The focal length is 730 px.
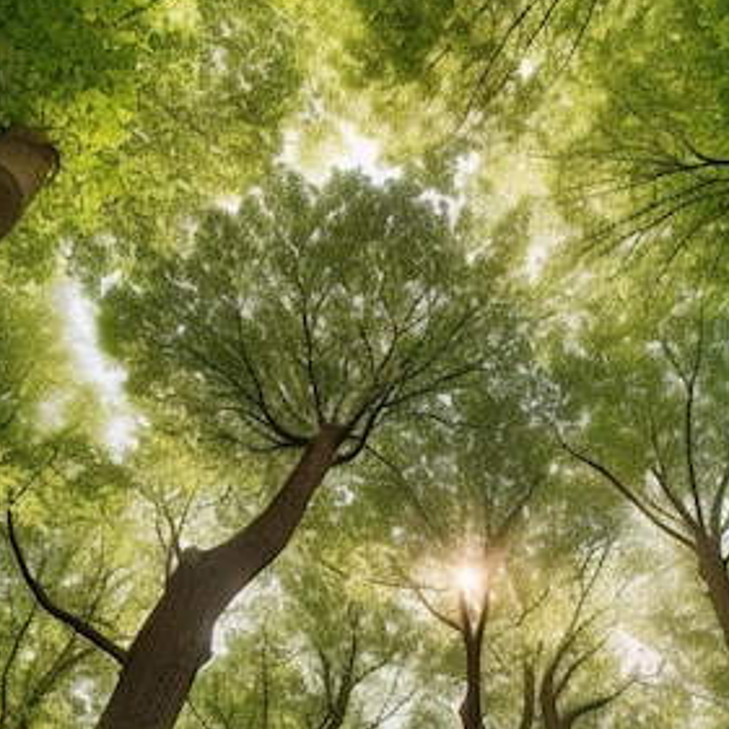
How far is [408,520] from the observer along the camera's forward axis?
11.0 m

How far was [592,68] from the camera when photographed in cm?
802

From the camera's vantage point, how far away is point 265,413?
27.3 ft

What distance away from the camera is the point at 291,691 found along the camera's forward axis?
41.5 ft

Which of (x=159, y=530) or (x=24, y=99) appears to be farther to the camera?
(x=159, y=530)

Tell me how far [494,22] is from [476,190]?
6.95 feet

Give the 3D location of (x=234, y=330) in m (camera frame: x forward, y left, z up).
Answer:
(8.69, 1.39, 0.25)

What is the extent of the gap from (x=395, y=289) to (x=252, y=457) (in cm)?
267

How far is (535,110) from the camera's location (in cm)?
870

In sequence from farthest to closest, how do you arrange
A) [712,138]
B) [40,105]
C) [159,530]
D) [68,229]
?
[159,530] → [68,229] → [712,138] → [40,105]

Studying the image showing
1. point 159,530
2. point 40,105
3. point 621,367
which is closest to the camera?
point 40,105

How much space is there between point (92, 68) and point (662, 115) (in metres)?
5.13

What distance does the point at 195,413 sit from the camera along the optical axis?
8.89 m

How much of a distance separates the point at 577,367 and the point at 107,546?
8.53 metres

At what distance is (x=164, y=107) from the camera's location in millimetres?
8206

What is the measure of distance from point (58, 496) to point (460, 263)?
7.05 metres

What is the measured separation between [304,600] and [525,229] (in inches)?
291

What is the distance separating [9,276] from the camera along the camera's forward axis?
7567 millimetres

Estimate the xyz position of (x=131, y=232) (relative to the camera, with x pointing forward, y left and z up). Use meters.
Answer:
(8.74, 2.45, 1.28)

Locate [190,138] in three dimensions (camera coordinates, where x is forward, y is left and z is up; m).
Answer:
(8.32, 1.68, 2.14)

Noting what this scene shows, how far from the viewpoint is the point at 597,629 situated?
35.2 feet

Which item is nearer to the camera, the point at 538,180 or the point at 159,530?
the point at 538,180

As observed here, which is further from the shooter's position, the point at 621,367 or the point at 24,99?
the point at 621,367
